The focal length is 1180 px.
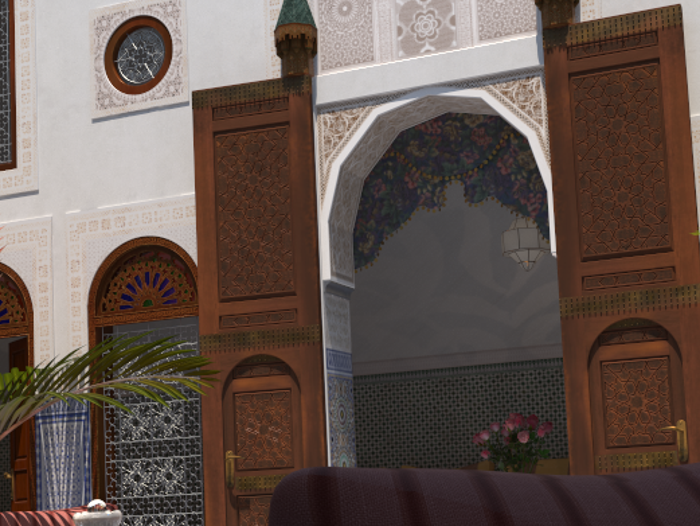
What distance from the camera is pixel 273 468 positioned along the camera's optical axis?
5.15 meters

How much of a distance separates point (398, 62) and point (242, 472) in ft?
6.33

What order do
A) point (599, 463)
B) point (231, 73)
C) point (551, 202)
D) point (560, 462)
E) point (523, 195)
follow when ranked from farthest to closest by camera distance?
point (560, 462)
point (231, 73)
point (523, 195)
point (551, 202)
point (599, 463)

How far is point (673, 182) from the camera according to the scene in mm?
4616

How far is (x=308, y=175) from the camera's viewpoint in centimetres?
530

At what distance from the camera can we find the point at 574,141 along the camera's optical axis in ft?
15.8

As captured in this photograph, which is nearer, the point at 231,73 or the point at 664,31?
the point at 664,31

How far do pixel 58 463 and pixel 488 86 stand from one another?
2.69m

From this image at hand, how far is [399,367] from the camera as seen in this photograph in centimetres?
753

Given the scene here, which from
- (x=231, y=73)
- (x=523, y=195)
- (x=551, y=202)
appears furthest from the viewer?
(x=231, y=73)

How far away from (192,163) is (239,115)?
1.19 ft

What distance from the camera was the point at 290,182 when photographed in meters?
5.33

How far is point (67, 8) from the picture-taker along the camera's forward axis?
6096mm

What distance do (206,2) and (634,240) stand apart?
240cm

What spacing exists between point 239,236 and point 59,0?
1683mm

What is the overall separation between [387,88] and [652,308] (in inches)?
61.2

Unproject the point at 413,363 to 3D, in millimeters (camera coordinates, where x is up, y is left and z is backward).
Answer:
(-645, -405, -7500)

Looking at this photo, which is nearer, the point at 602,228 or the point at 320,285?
the point at 602,228

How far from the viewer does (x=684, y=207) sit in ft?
15.0

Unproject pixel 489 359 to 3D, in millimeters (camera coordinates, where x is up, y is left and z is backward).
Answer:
(-604, -873, -7290)

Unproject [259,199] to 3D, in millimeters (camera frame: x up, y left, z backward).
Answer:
(278, 399, -5373)

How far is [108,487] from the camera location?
5.65 m

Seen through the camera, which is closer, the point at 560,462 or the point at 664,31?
the point at 664,31
